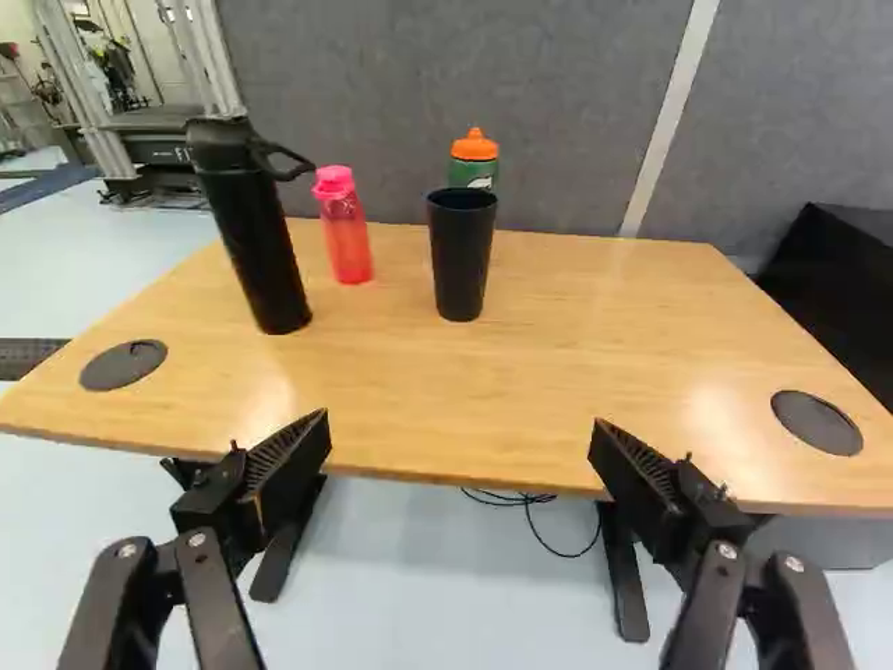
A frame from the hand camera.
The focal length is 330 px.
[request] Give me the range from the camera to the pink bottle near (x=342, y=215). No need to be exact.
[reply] 0.50 m
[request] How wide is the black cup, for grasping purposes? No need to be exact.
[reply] 0.07 m
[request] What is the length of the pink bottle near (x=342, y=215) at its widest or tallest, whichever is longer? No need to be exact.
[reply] 0.18 m
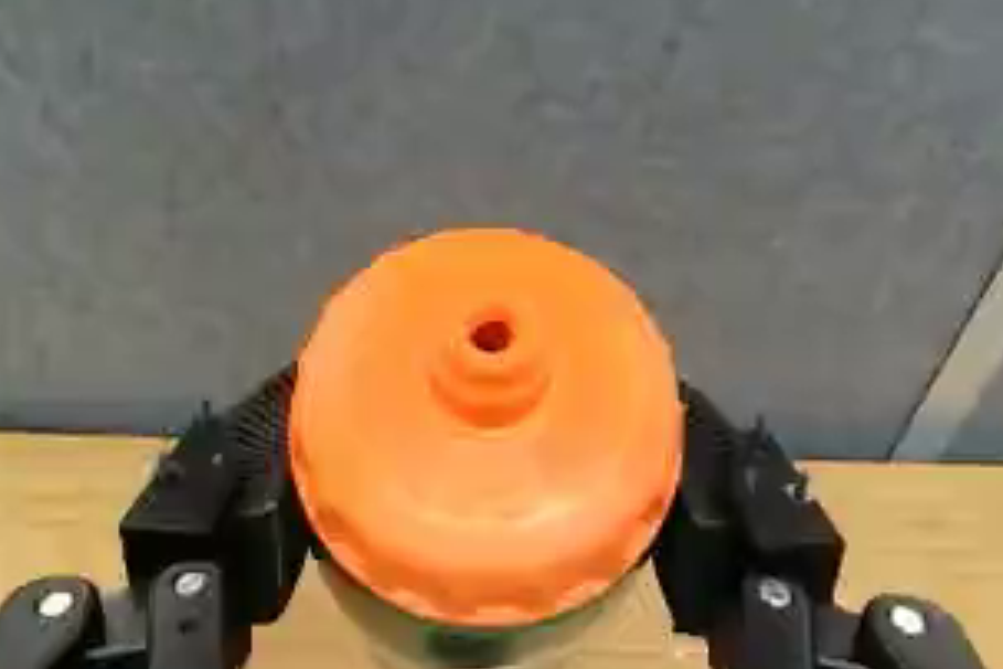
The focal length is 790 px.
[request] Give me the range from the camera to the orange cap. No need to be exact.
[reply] 0.12 m
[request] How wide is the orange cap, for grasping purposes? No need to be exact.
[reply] 0.07 m
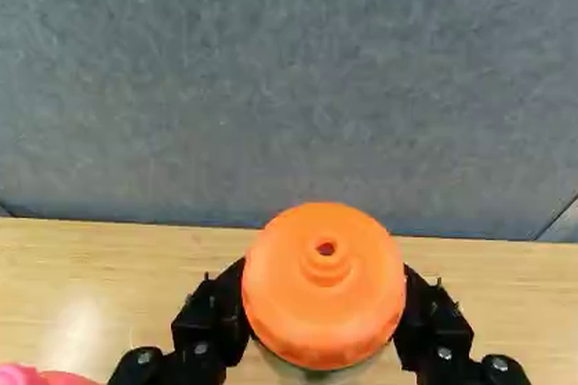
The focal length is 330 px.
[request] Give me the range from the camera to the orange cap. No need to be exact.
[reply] 0.12 m
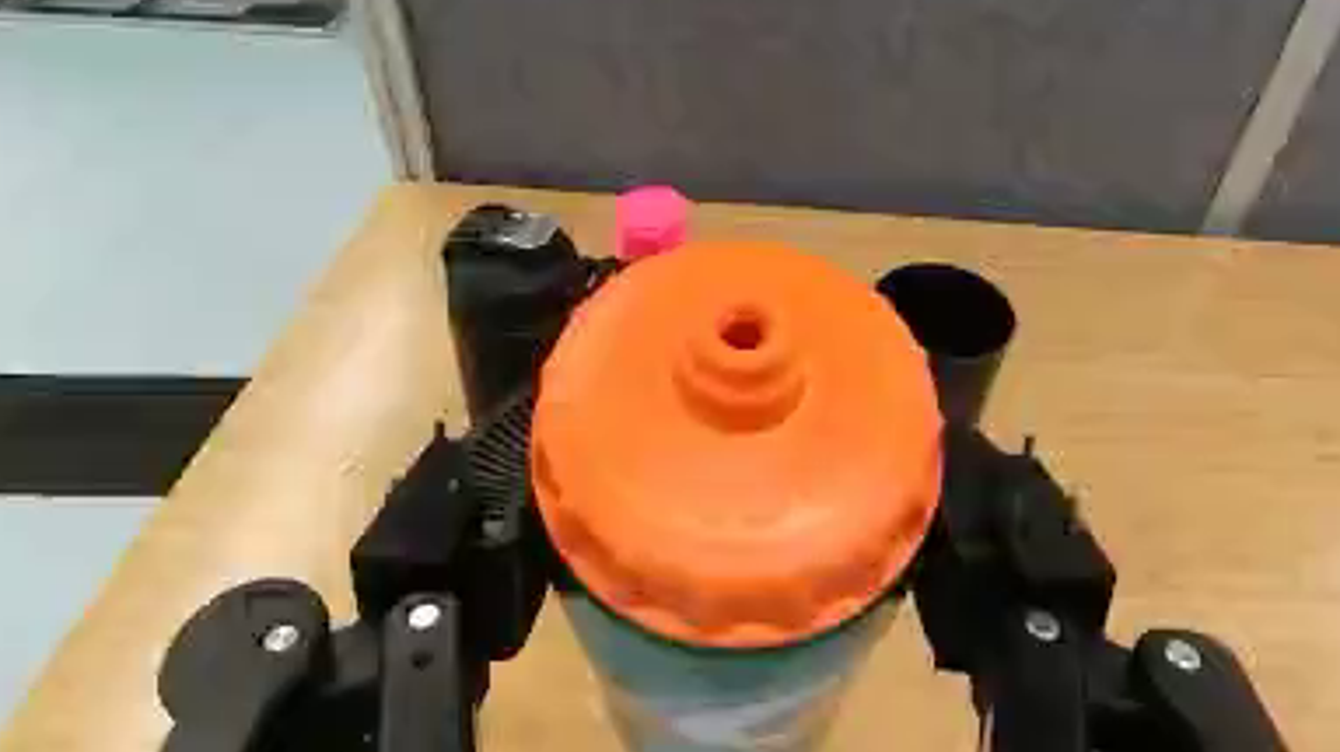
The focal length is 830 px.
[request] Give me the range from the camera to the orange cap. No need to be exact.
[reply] 0.12 m
